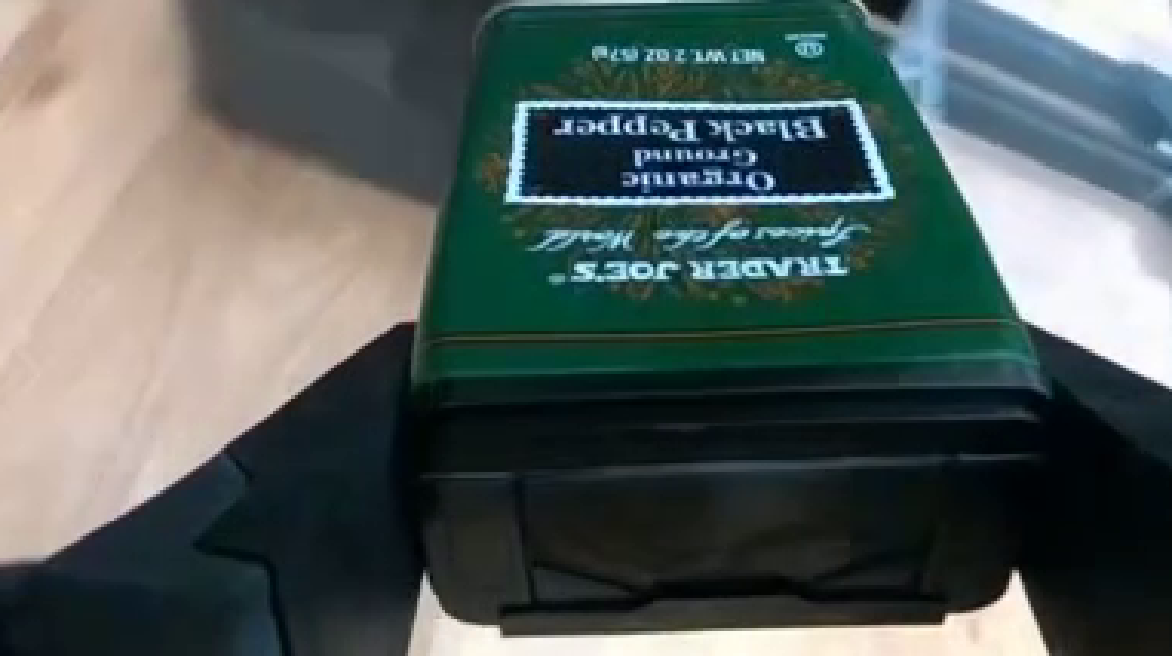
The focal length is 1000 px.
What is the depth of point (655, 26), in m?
0.13
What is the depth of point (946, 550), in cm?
9.0
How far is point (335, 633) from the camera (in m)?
0.07
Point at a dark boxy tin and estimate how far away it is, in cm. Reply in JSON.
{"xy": [731, 384], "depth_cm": 8.4}
